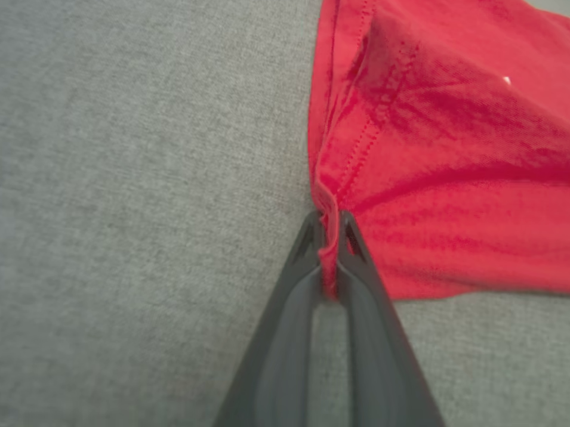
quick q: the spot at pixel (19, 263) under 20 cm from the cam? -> Yes
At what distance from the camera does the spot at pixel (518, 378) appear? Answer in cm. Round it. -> 9
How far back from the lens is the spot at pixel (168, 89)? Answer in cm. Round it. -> 11
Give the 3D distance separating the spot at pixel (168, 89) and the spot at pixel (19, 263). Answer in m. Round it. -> 0.07
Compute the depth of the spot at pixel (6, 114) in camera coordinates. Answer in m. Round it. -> 0.10
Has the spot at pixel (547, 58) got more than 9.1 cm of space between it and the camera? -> Yes
